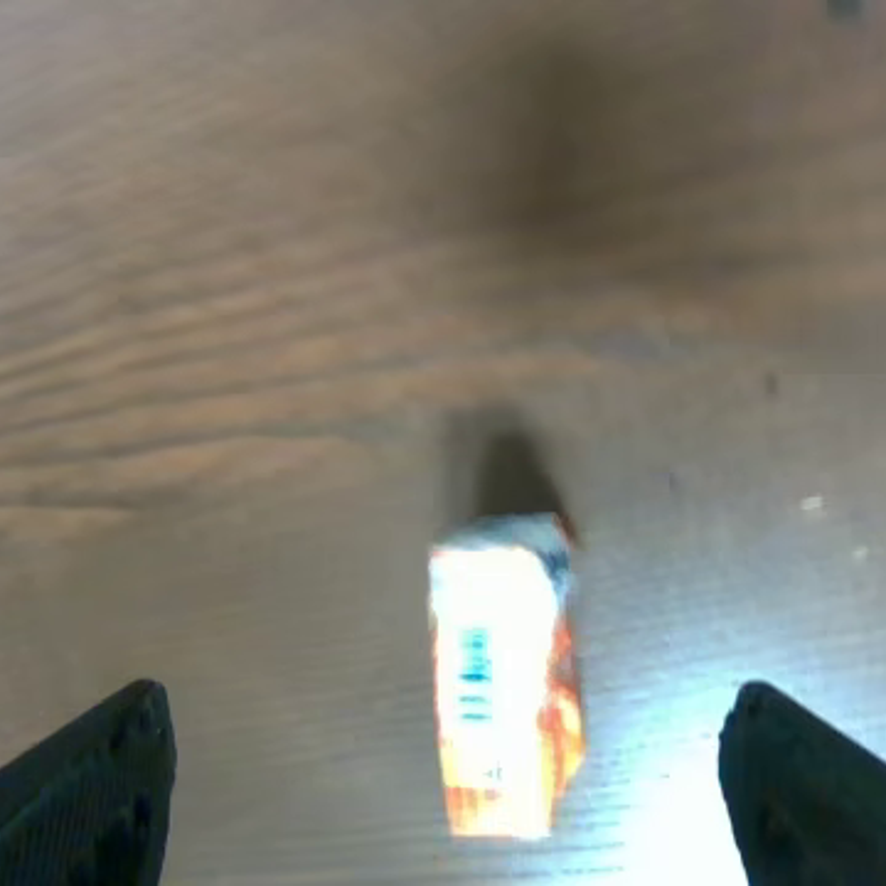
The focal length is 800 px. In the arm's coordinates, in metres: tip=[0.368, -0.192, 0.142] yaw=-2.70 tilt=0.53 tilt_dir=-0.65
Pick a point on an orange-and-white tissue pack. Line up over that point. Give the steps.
Orange-and-white tissue pack: pixel (508, 690)
Spot straight below the gripper: (542, 588)
Error right in the image ≈ -0.008 m
Error up in the image ≈ -0.025 m
Image right, in the arm's axes = (cos(yaw), sin(yaw)) = (cos(-2.70), sin(-2.70)) = (-0.904, -0.427)
Image up, in the arm's axes = (-sin(yaw), cos(yaw)) = (0.427, -0.904)
Move = error right · image right + error up · image up = -0.008 · (-0.904, -0.427) + (-0.025) · (0.427, -0.904) = (-0.003, 0.026) m
New position = tip + move = (0.368, -0.192) + (-0.003, 0.026) = (0.365, -0.166) m
Length of the move = √((-0.003)² + 0.026²) = 0.026 m
Already lined up (within 0.02 m)? 0.026 ≥ 0.02, so no
